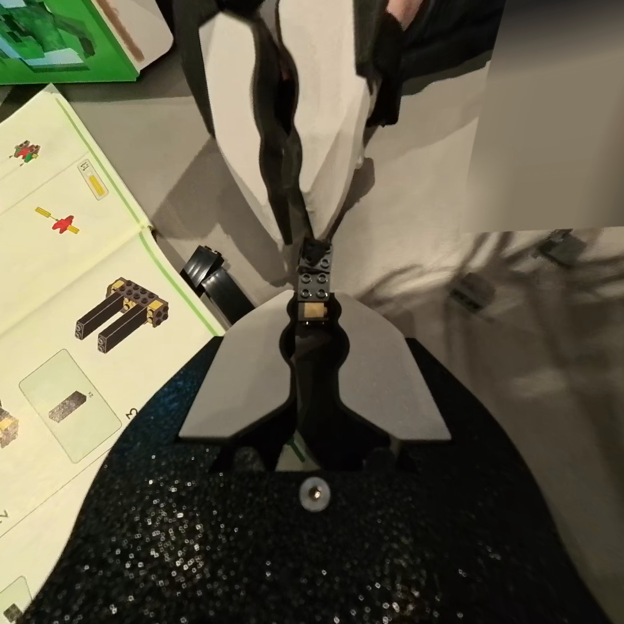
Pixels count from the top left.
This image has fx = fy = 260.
Q: Am I right that the grey tabletop seen at <388, 209> is closer to the camera than the green cardboard box seen at <64, 40>, or not? Return a boolean.
A: True
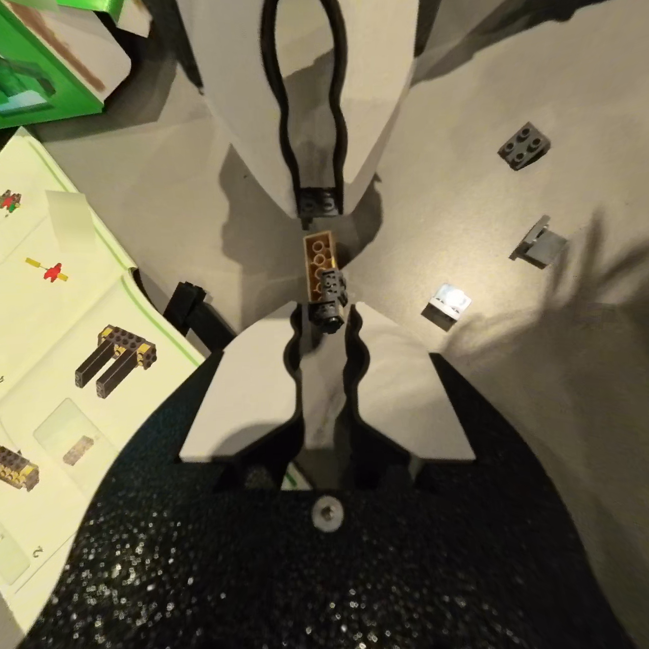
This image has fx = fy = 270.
Q: Am I right that the black brick seen at <317, 203> is closer to the camera than the green box seen at <35, 70>, or not? Return a boolean.
A: True
